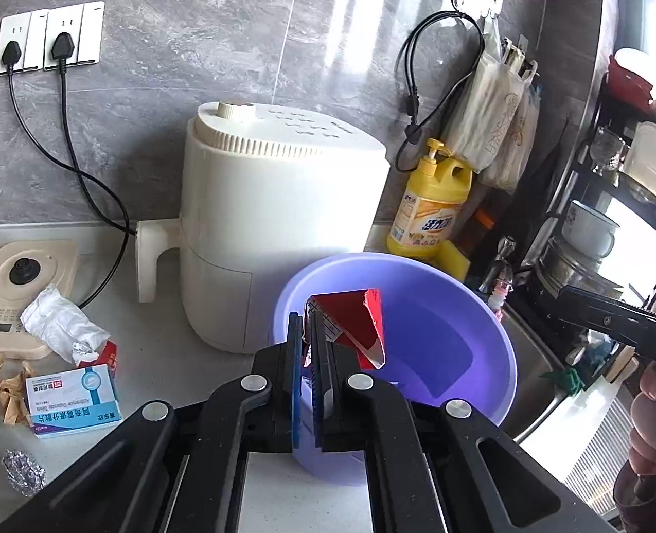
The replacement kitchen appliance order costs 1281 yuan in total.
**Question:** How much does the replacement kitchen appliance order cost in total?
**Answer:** 1281 yuan

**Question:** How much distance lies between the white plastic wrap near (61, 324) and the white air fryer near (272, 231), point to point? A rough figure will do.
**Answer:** It's about 0.28 metres.

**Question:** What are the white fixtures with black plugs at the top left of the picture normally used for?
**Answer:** They supply electrical power to appliances that are plugged into them.

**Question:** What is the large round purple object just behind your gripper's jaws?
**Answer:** Bucket

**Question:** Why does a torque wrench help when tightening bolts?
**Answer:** It lets you tighten a bolt to a set torque so that it is neither too loose nor too tight.

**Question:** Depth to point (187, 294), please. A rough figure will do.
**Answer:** Close to 0.34 metres.

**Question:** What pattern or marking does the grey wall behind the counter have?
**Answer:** Marble-like streaks with tile seams

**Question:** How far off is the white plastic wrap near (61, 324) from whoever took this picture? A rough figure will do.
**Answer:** Maybe 0.27 metres.

